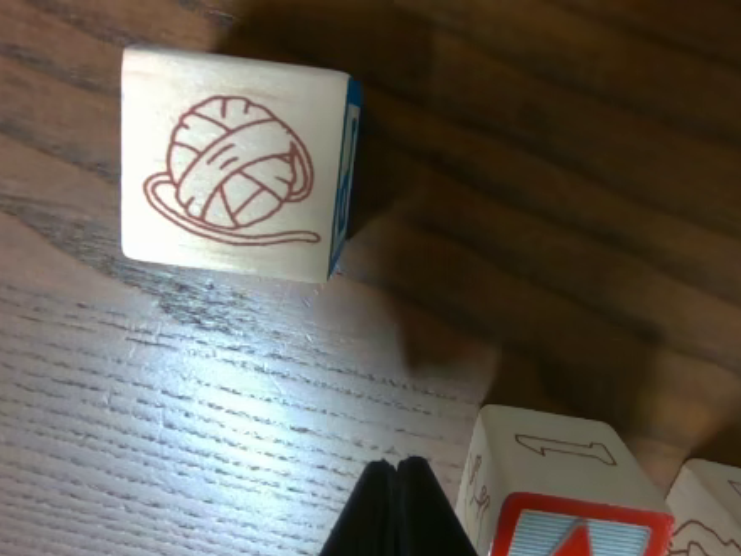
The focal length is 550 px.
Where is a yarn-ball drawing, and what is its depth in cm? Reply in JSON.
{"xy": [238, 174], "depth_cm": 7.5}
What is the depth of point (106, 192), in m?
0.105
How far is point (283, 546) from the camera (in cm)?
13.0
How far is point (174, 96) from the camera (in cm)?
7.2
